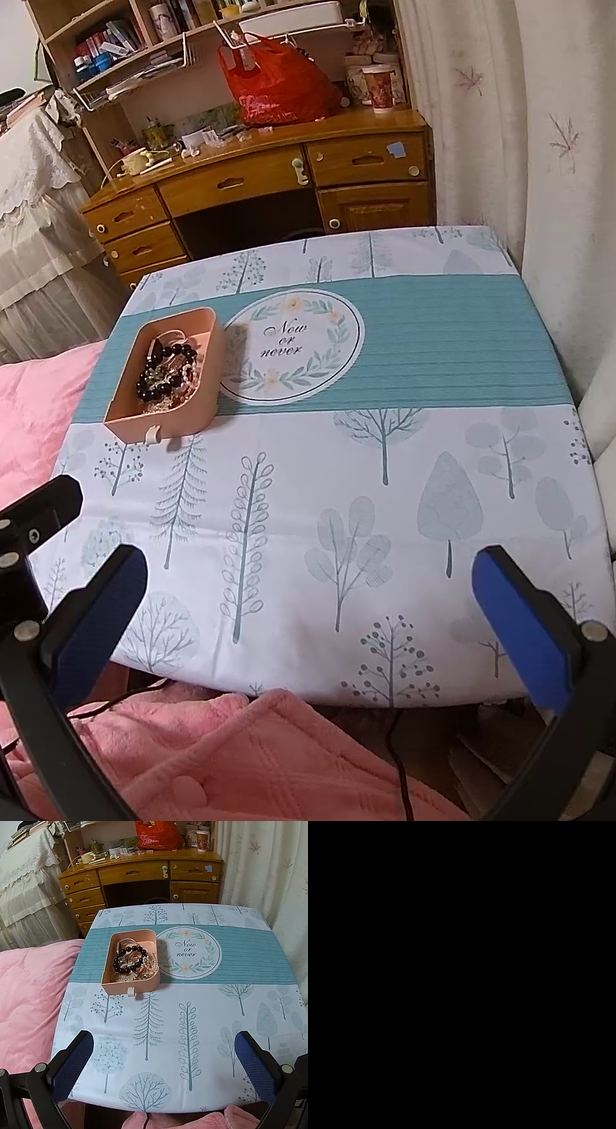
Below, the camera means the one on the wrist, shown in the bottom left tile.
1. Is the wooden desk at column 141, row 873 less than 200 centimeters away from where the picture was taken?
Yes.
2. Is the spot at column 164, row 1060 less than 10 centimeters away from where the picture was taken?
No.
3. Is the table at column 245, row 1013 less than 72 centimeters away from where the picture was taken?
Yes.
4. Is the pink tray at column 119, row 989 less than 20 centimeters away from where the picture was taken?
No.
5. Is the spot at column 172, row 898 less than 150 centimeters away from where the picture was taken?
Yes.
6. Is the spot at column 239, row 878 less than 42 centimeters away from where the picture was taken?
No.
